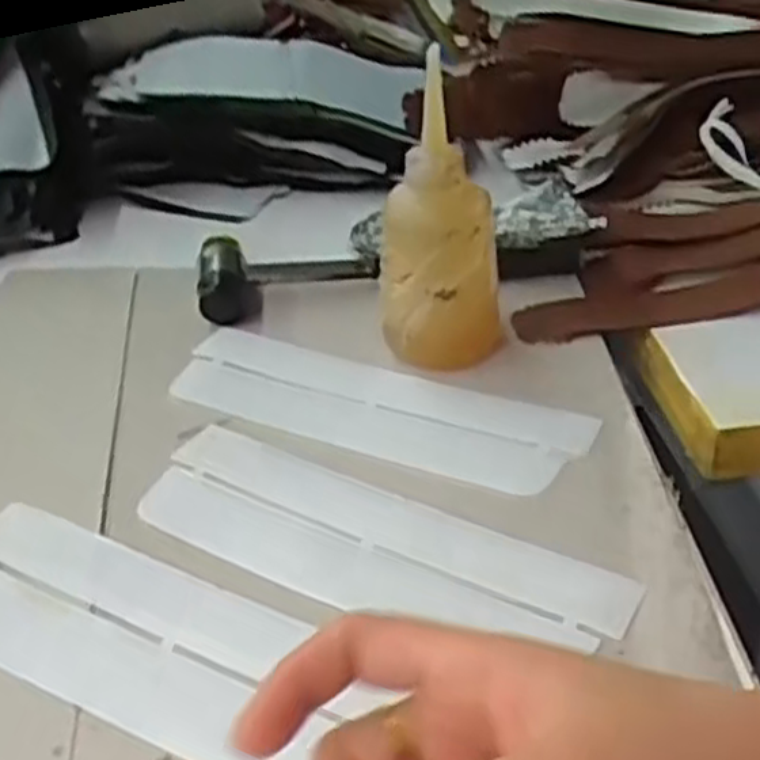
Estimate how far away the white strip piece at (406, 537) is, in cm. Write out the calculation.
Edge pixels: (182, 447), (636, 613)
True size: about 20.9 cm
Size in pixels = sqrt((636 - 182)^2 + (613 - 447)^2) = 483 px
Focal length: about 970 px
Depth = focal length * true size / size in pixels = 970 * 20.9 / 483 = 42.0 cm
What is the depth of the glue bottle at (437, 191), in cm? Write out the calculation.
Edge pixels: (429, 47), (454, 371)
True size: about 16.9 cm
Size in pixels = sqrt((454 - 429)^2 + (371 - 47)^2) = 325 px
Depth = focal length * true size / size in pixels = 970 * 16.9 / 325 = 50.4 cm
